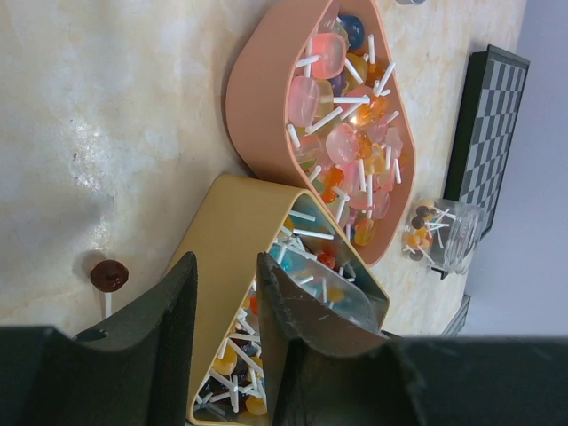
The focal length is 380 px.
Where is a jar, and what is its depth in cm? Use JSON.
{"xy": [444, 225], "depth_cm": 45.2}
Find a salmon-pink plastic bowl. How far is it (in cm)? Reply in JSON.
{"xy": [261, 75], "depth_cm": 17.3}
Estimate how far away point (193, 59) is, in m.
0.178
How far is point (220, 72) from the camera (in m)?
0.192
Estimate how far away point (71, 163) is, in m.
0.148
